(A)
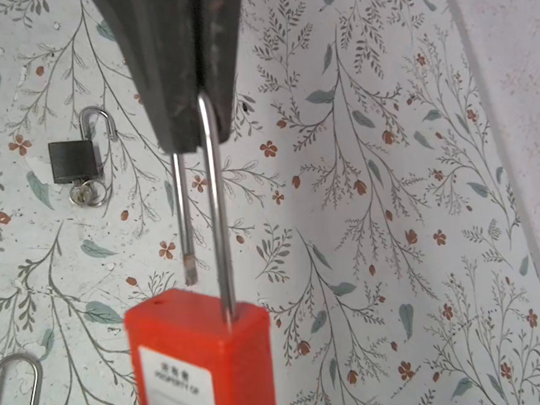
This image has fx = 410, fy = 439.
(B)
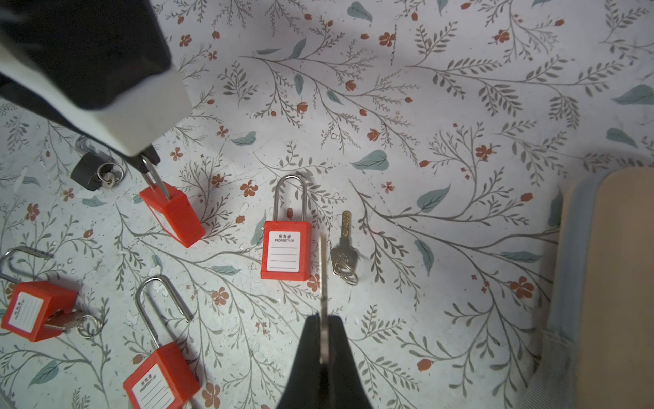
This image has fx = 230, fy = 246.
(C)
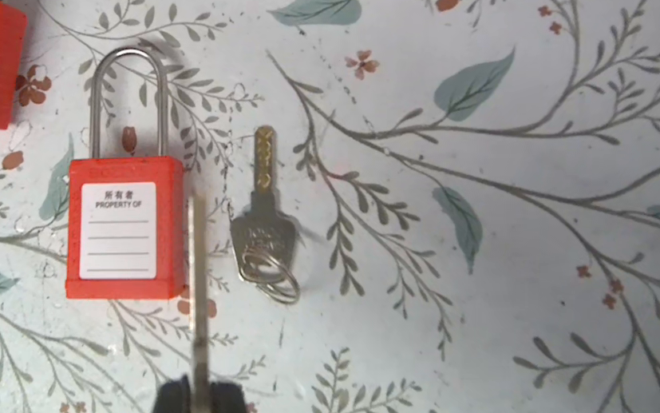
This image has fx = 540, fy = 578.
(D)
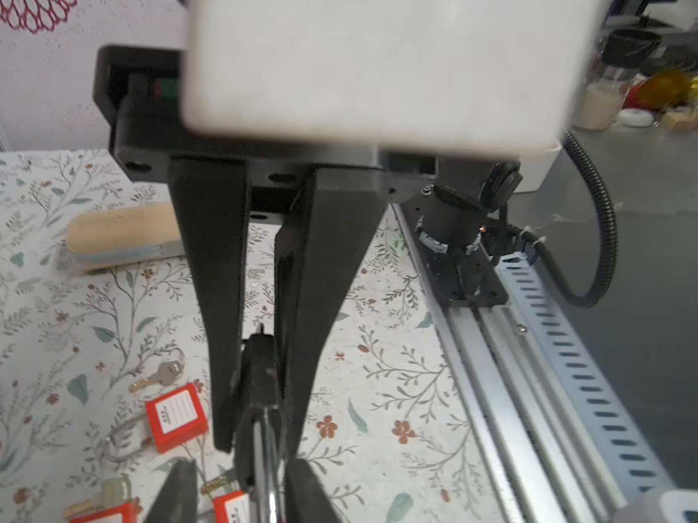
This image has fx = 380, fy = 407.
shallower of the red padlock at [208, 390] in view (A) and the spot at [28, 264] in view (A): The red padlock at [208, 390] in view (A)
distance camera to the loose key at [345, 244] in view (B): 20 centimeters
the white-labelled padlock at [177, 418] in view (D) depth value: 29 centimeters
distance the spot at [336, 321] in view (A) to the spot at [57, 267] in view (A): 24 centimeters
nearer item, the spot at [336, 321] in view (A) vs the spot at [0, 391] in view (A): The spot at [0, 391] in view (A)
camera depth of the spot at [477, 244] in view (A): 48 centimeters
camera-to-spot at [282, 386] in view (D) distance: 11 centimeters
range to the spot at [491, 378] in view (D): 40 centimeters
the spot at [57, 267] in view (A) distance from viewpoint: 29 centimeters
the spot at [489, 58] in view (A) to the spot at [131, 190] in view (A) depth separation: 26 centimeters
